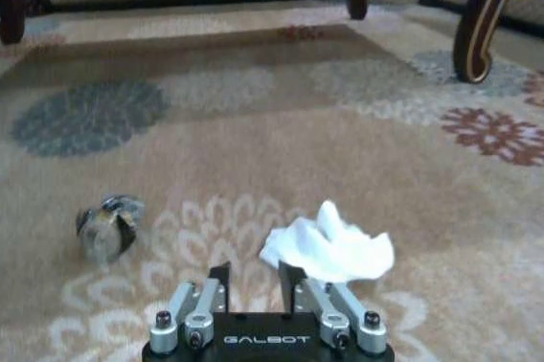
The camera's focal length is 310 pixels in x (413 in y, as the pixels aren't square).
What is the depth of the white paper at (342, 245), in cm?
38.4
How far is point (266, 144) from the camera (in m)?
0.642
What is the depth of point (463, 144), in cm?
62.6
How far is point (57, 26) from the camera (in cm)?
143.9
